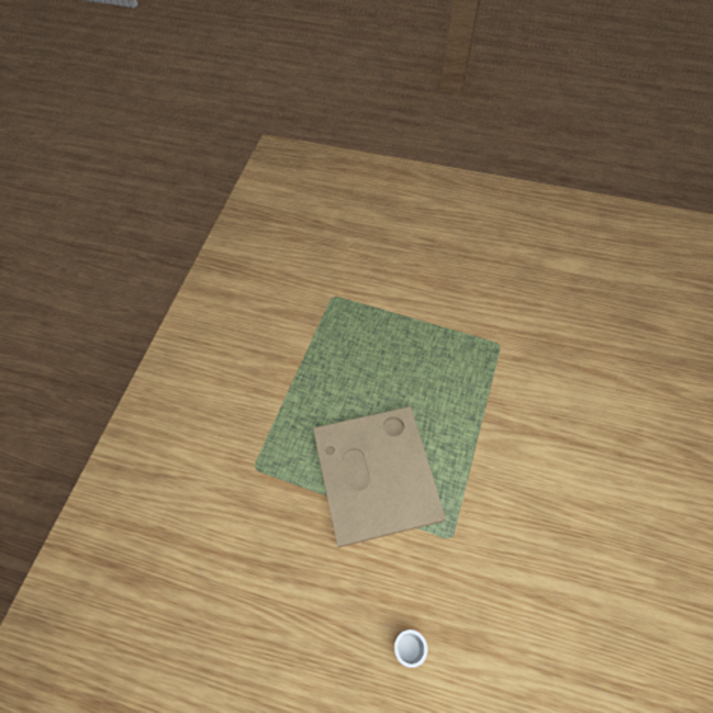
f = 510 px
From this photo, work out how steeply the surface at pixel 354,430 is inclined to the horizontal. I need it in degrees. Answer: 0
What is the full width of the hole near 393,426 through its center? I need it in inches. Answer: 1.2
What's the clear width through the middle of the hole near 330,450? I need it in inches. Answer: 0.5
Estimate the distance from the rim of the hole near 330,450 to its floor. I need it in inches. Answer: 0.3
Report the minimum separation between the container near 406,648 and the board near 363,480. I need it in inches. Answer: 4.5
